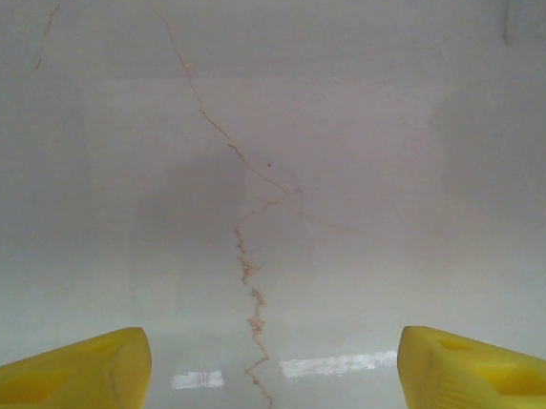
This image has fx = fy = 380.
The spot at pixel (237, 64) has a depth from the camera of 146 mm.
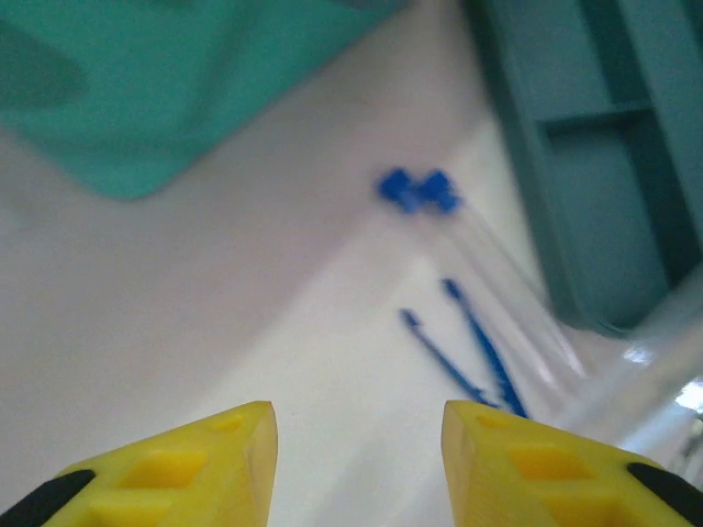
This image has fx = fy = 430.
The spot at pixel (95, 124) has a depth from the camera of 126 mm.
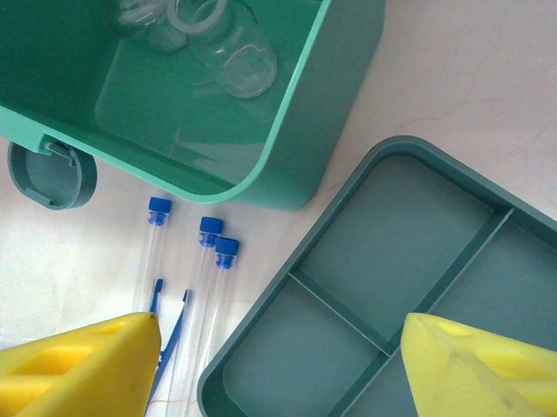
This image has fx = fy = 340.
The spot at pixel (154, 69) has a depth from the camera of 275 mm.
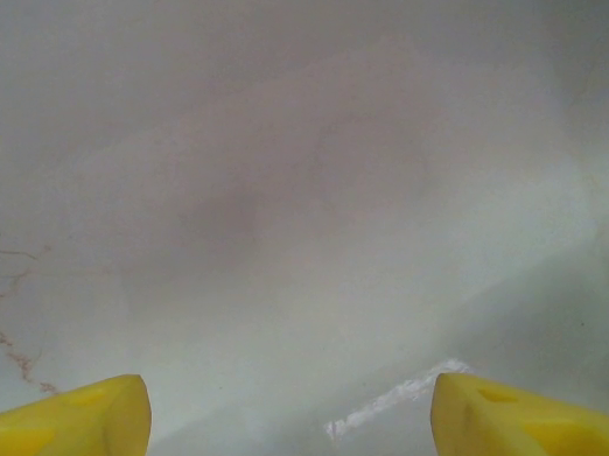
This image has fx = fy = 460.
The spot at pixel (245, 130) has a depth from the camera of 158 mm.
